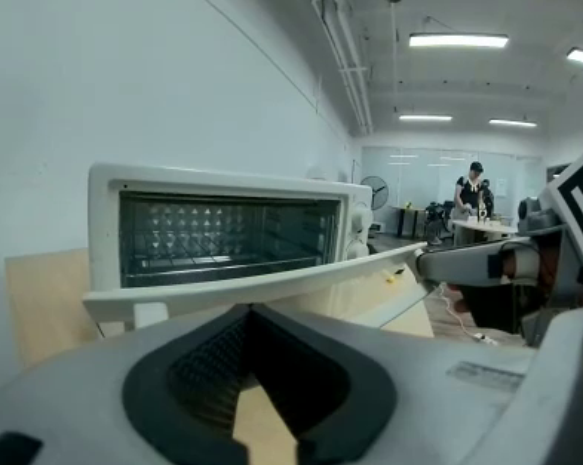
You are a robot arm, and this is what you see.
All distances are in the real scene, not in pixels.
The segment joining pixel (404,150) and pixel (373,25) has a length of 11.0ft.
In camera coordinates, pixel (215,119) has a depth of 3.8ft.
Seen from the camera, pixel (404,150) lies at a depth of 17.8ft.
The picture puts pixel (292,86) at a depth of 6.8ft.
